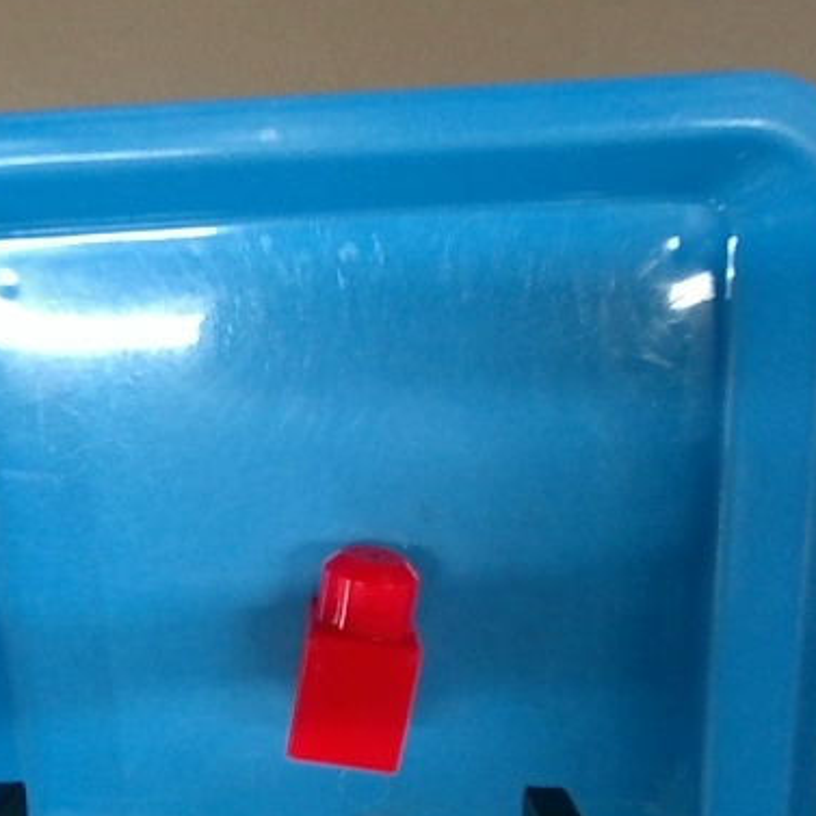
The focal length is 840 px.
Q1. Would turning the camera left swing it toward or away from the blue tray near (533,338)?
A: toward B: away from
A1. B

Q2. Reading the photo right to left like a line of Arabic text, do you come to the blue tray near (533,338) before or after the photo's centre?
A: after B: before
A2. B

